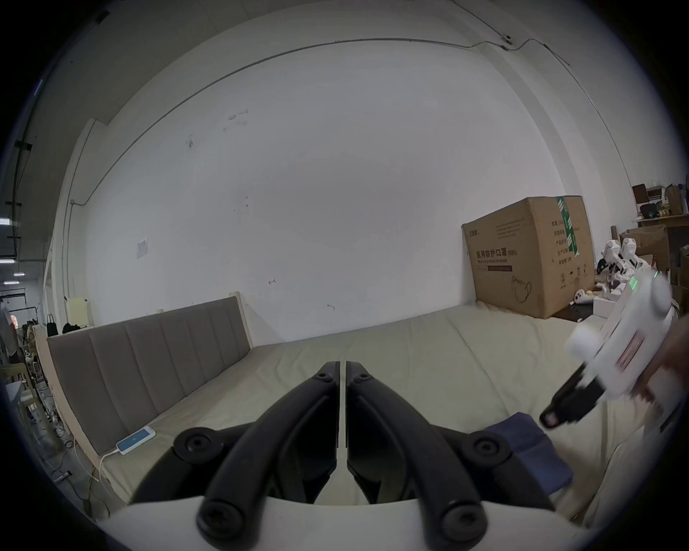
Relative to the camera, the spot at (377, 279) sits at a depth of 47 in.
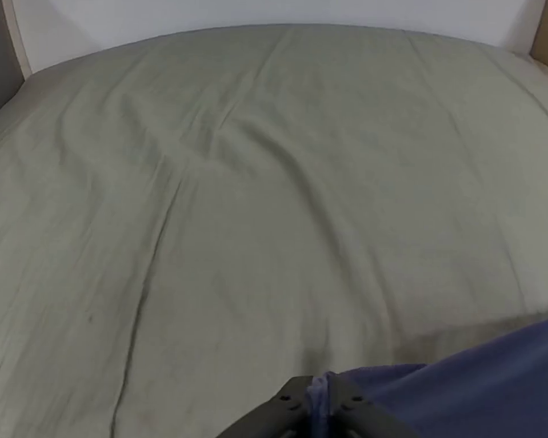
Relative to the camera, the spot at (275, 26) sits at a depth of 27 in.
